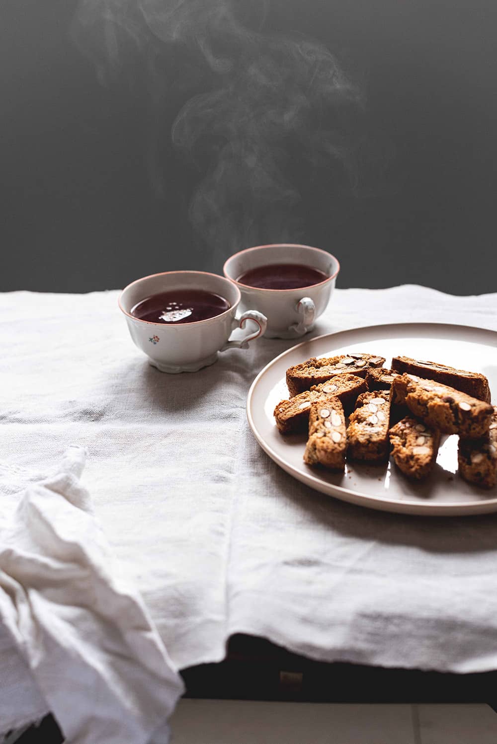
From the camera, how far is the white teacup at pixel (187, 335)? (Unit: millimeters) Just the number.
786
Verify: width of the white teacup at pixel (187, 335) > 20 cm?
No.
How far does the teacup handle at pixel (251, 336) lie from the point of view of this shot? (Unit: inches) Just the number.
32.2
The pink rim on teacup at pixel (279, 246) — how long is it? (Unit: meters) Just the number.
0.104
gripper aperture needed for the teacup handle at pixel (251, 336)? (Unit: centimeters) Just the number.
2.6
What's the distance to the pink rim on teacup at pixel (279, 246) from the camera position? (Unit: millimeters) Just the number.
881
